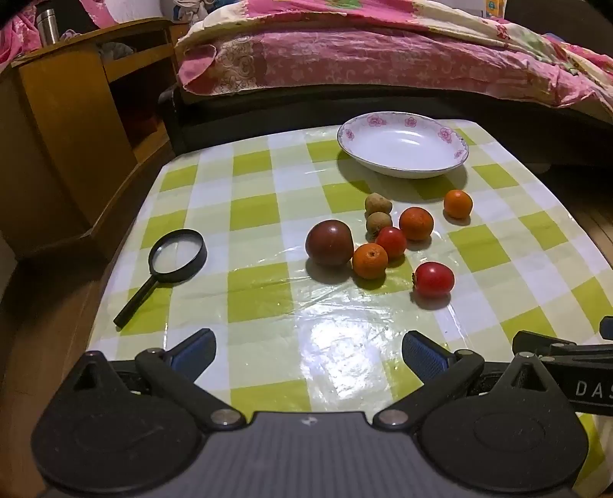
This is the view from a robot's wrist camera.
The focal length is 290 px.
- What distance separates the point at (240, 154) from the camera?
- 16.0 inches
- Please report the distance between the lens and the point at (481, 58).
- 14.0 inches
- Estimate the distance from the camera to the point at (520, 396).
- 2.1 inches
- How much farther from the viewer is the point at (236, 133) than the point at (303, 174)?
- 2.7 inches
